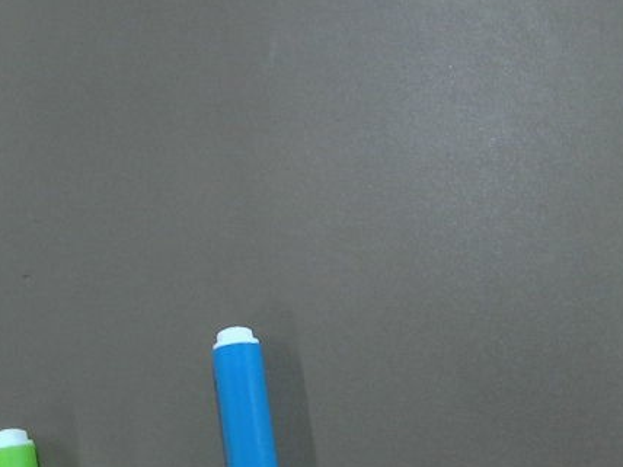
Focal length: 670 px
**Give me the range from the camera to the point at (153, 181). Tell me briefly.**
It's about 25.1 centimetres away.

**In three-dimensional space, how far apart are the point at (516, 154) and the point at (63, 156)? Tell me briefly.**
roughly 16.8 centimetres

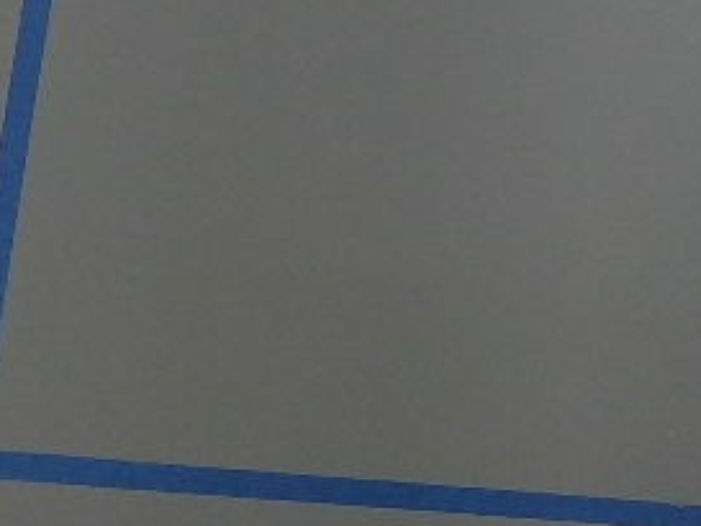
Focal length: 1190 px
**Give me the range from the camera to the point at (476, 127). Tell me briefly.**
It's about 47.2 centimetres away.

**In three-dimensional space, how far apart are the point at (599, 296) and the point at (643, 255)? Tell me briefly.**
roughly 2.5 centimetres

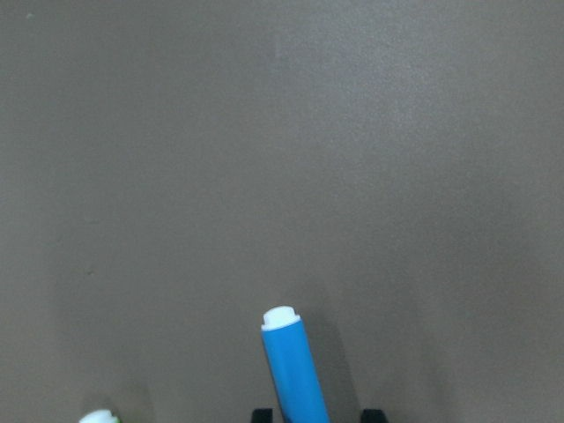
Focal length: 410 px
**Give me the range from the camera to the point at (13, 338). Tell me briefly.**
It's about 17.7 centimetres away.

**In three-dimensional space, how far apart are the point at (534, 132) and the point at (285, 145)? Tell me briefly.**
roughly 9.8 centimetres

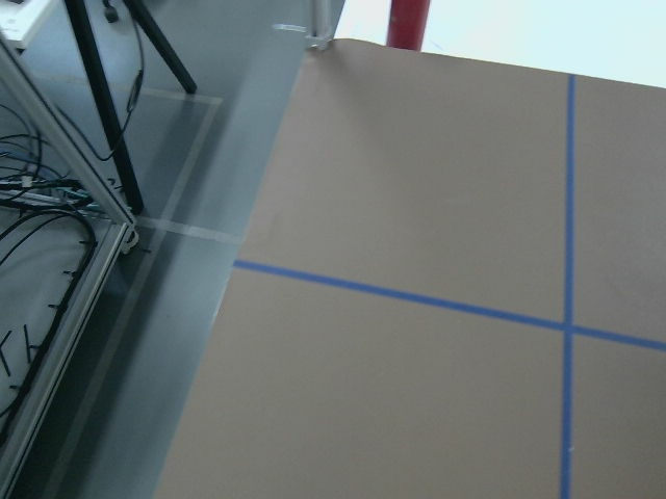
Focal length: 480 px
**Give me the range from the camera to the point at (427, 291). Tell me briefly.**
It's about 55.3 centimetres away.

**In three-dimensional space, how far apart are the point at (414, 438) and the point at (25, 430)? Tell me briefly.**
roughly 114.1 centimetres

